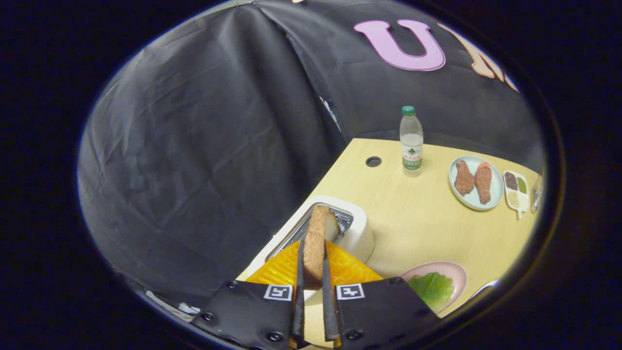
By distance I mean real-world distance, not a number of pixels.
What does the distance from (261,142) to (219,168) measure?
0.169 metres

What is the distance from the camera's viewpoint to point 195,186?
0.378 m

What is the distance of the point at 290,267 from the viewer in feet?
0.304

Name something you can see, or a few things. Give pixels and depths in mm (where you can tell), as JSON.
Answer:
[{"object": "white toaster", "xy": [360, 236], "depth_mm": 186}, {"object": "pink plate", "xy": [454, 272]}, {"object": "pale blue plate", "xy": [495, 192]}, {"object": "water bottle", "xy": [411, 146]}, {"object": "small divided dish", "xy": [516, 192]}, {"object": "leafy greens", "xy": [430, 289]}]

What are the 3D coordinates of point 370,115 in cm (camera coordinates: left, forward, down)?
(-21.9, 56.1, -30.2)

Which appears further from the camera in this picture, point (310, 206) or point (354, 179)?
point (354, 179)

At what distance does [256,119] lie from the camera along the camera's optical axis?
0.460 meters

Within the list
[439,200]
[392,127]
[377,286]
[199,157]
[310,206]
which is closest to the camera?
[377,286]

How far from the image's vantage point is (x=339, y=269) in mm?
91

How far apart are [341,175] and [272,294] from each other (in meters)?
0.492

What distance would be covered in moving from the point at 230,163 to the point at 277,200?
0.759ft

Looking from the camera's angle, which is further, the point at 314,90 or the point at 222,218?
the point at 314,90

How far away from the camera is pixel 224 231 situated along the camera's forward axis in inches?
17.91

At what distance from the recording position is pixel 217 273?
0.443 metres

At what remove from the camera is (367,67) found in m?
0.384

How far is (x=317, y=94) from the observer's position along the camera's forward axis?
0.572 metres

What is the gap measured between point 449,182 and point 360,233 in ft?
1.160

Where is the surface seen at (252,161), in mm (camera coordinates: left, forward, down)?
(202, 486, -75)
